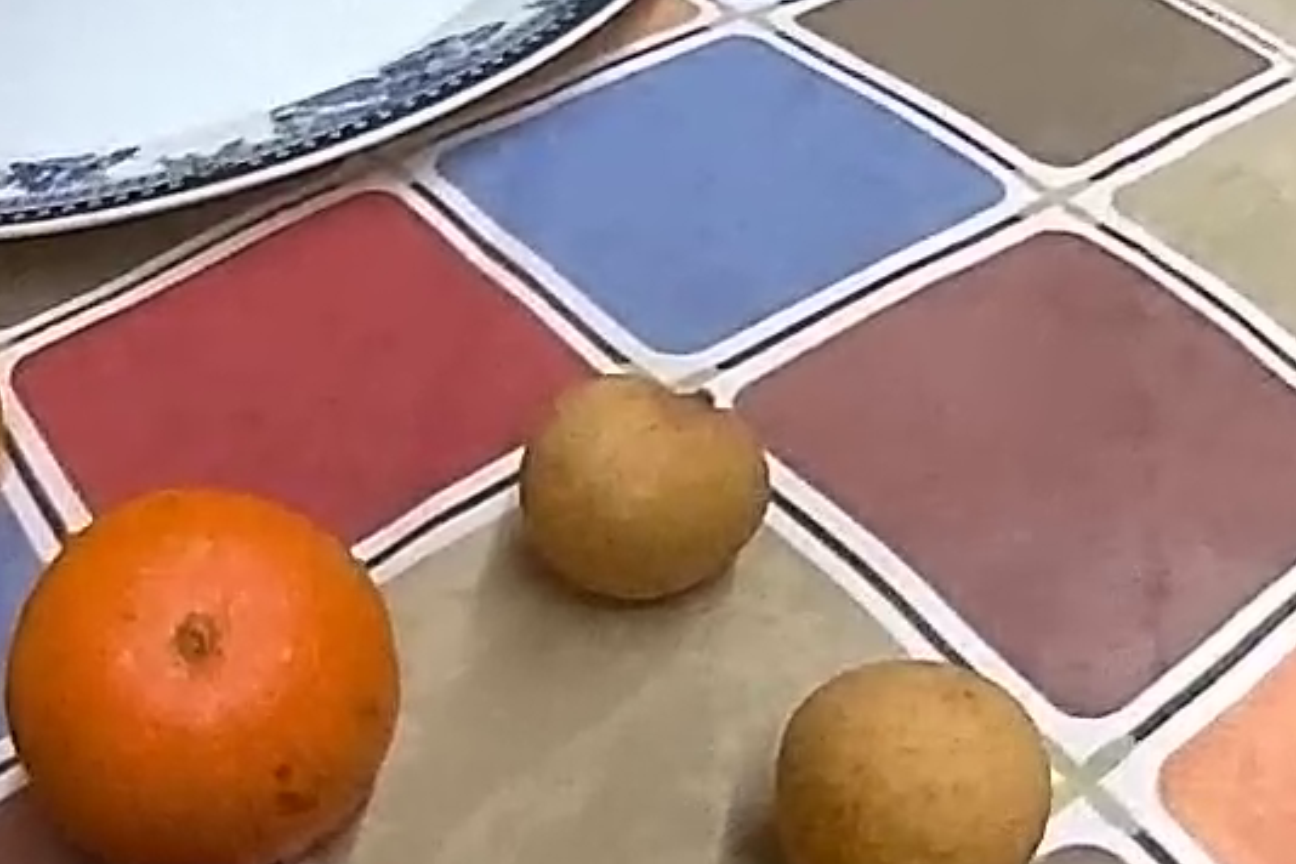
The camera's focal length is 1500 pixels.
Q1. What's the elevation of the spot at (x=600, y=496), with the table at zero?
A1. Around 20 millimetres.

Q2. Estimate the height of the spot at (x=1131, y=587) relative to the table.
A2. Around 0 millimetres.

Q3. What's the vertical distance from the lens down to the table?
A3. Around 140 millimetres.

